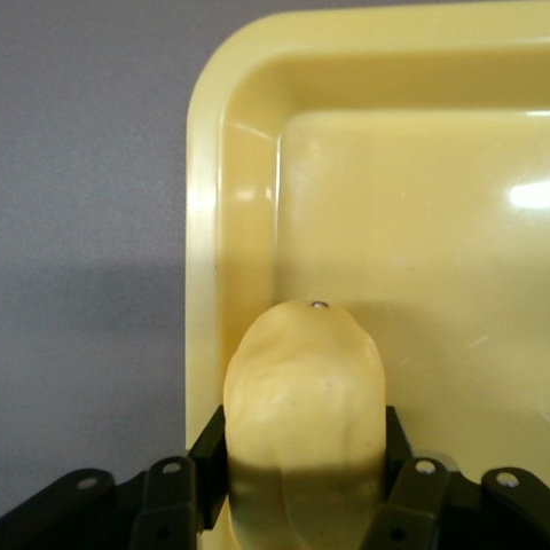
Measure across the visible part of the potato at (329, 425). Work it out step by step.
Actual size ≈ 4.6 cm
Edges: (226, 425), (385, 425)
Size in the image = 385 - 226 = 159 px
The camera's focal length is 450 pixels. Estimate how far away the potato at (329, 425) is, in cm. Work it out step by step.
Distance = focal length × actual size / size in the image = 450 × 4.6 / 159 = 13.0 cm
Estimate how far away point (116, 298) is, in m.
0.203
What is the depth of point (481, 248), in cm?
17.1
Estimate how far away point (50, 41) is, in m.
0.203
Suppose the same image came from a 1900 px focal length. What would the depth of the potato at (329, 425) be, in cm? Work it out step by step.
Distance = focal length × actual size / size in the image = 1900 × 4.6 / 159 = 55.0 cm
